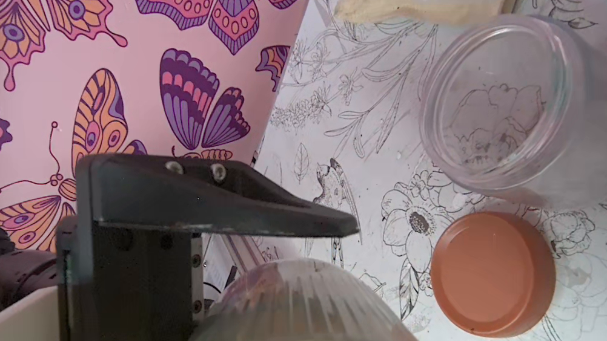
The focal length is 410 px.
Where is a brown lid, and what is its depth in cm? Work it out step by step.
Location: (493, 267)
Endpoints: (431, 274), (555, 274)
Size in pixels = 555 - 431 = 124 px
Real size ~ 8.2 cm
Distance from the camera = focal length * real size / size in pixels = 410 * 8.2 / 124 = 27.1 cm
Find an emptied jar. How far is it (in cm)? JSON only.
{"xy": [538, 123], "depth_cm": 18.3}
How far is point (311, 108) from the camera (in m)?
0.520
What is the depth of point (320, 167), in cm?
49.2
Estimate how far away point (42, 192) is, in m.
0.608
